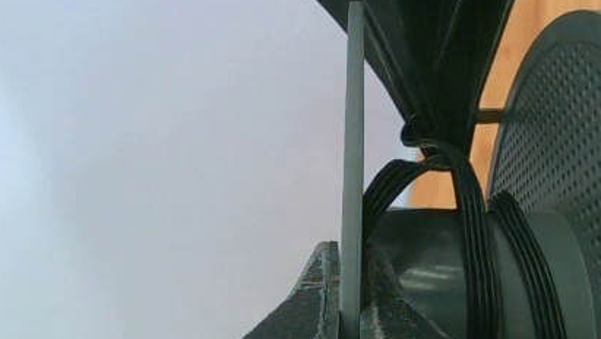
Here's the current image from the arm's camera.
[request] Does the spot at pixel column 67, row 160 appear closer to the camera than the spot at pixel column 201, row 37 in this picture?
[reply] Yes
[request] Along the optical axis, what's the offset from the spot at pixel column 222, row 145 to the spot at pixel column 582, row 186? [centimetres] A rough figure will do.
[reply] -63 centimetres
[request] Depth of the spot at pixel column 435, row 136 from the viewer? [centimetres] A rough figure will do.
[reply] 25 centimetres
